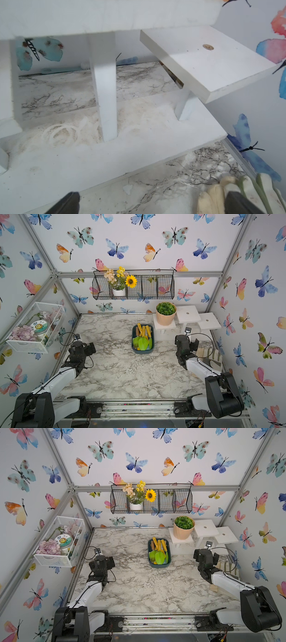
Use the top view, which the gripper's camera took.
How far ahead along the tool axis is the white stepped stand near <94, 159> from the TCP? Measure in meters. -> 0.130 m
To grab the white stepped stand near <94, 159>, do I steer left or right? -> Left
